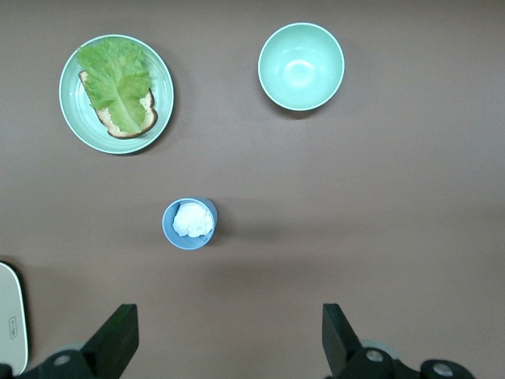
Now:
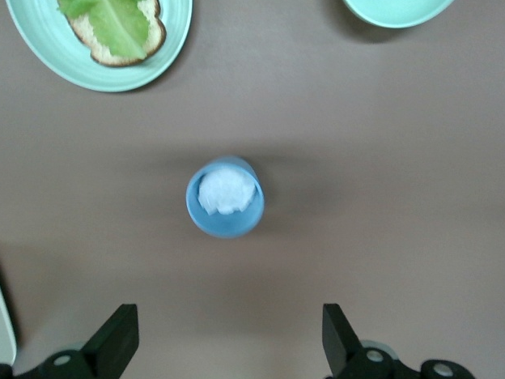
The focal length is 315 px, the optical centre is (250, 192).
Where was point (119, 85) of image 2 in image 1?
[124, 150]
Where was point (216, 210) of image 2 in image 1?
[186, 234]
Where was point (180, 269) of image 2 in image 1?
[163, 287]
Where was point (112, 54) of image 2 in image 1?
[121, 130]
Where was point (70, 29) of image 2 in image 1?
[96, 116]
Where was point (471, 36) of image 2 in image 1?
[362, 114]
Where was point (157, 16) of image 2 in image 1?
[151, 107]
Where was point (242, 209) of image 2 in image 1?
[205, 234]
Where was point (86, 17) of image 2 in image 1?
[107, 109]
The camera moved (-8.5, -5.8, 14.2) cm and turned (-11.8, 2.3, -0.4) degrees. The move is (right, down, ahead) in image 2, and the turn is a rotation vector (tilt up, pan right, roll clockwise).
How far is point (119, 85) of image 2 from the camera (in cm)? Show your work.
In image 1: (124, 150)
Lens distortion: small
Corrected for the turn = (124, 150) rotated by (11.8, -2.3, 0.4) degrees = (103, 79)
Shift in x = 103 - 119 = -16 px
Pixels from centre = 103 - 250 = -147 px
Depth = (focal length * move right - pixels from centre * move ahead) / shift = (315 * (-8.5) - (-147) * 14.2) / (-16) = (-2677.5 - (-2087.4)) / (-16) = -590.1 / (-16) = 36.9 cm
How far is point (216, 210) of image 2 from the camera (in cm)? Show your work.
In image 1: (186, 234)
Lens distortion: small
Corrected for the turn = (186, 234) rotated by (11.8, -2.3, 0.4) degrees = (173, 168)
Shift in x = 173 - 216 = -43 px
Pixels from centre = 173 - 250 = -77 px
Depth = (focal length * move right - pixels from centre * move ahead) / shift = (315 * (-8.5) - (-77) * 14.2) / (-43) = (-2677.5 - (-1093.4)) / (-43) = -1584.1 / (-43) = 36.8 cm
